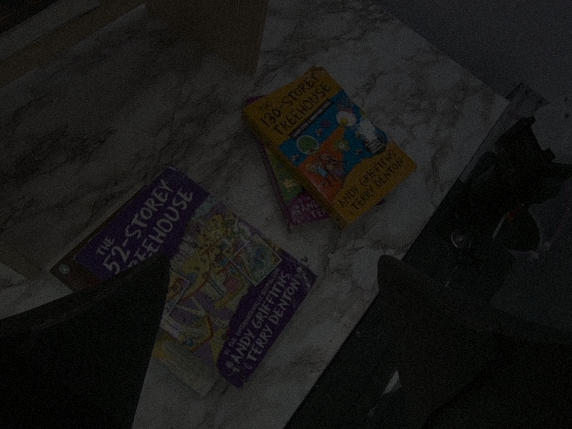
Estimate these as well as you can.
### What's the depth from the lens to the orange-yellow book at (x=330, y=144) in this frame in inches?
17.4

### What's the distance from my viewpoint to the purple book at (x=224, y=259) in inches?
13.7

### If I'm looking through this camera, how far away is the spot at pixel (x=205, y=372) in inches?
12.8

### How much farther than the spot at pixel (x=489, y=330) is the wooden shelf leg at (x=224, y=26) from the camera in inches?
16.3

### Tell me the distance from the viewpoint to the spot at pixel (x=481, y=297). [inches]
17.7

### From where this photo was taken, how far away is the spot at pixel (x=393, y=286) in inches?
5.0

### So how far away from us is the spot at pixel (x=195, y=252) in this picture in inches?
13.6

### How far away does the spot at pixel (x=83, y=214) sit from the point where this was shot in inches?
15.1

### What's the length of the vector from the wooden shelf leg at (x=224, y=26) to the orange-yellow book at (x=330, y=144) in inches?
9.0

